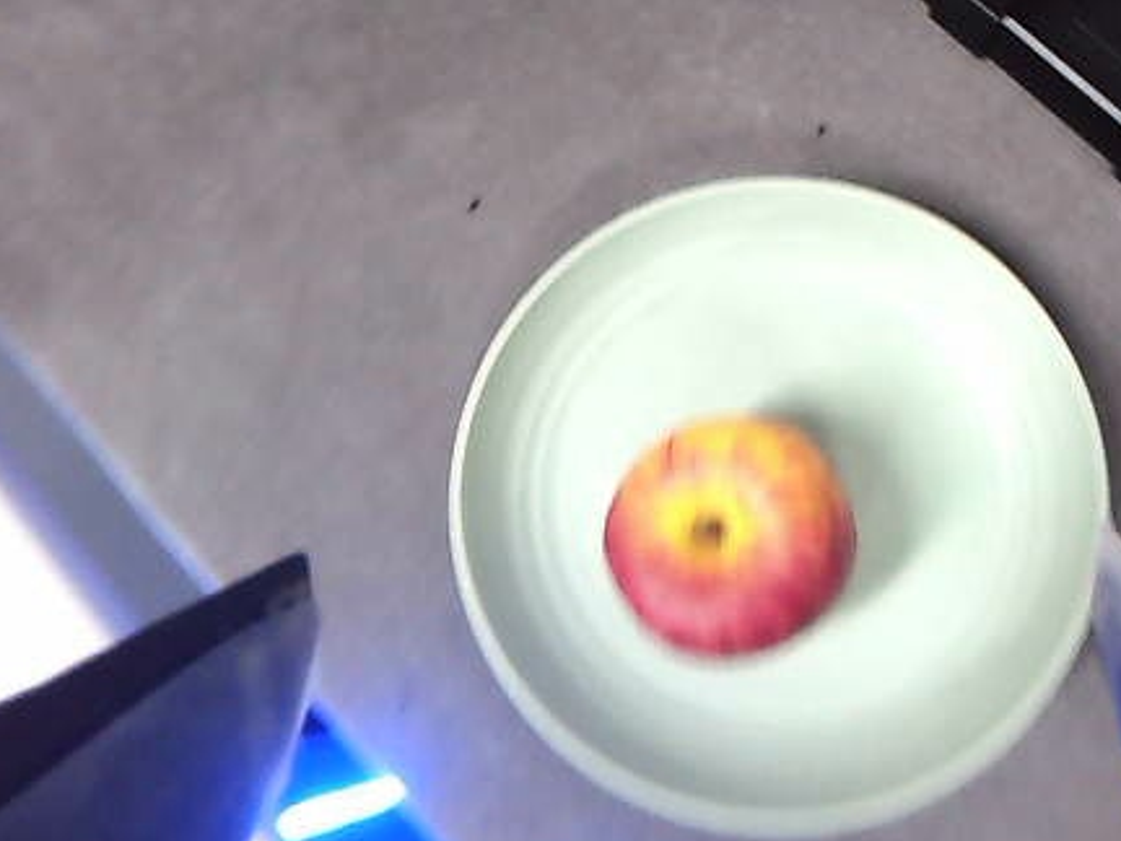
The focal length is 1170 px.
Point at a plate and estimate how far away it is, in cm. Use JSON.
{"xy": [956, 393], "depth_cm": 37.0}
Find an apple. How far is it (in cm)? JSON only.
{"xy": [733, 538], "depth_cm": 31.1}
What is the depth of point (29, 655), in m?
0.395
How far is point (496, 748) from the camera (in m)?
0.377
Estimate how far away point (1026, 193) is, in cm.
38.2
